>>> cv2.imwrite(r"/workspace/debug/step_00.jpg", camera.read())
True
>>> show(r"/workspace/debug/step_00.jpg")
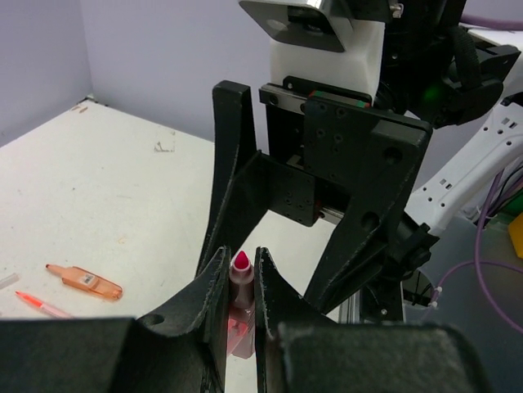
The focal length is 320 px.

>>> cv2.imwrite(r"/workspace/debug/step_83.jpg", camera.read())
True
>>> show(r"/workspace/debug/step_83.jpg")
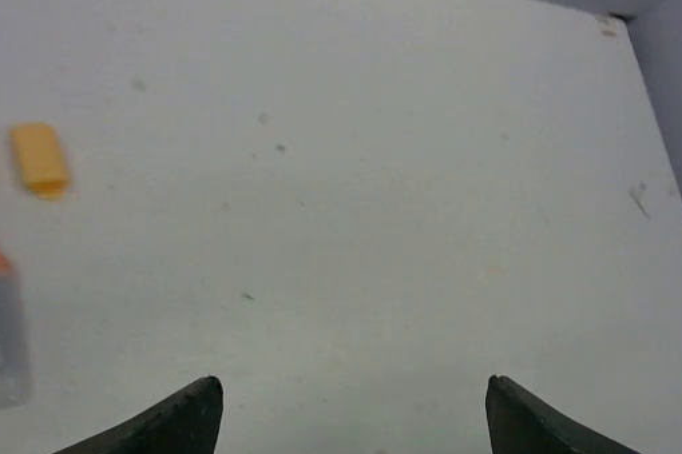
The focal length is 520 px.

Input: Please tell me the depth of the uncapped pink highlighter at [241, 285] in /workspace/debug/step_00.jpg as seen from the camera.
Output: 12.3 cm
